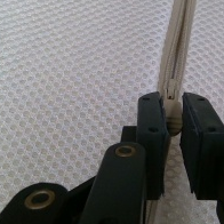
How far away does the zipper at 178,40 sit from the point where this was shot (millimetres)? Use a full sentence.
The zipper at 178,40 sits 145 millimetres from the camera.
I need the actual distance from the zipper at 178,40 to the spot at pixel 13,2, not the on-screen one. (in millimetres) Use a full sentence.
Taking depth into account, the zipper at 178,40 and the spot at pixel 13,2 are 101 millimetres apart.
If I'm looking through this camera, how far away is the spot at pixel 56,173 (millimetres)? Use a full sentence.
In camera coordinates, the spot at pixel 56,173 has a depth of 123 millimetres.
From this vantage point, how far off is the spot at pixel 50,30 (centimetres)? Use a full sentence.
In camera coordinates, the spot at pixel 50,30 has a depth of 15.1 centimetres.
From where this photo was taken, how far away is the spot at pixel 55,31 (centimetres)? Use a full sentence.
From where the picture was taken, the spot at pixel 55,31 is about 15.1 centimetres away.
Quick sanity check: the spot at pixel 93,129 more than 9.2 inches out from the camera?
no
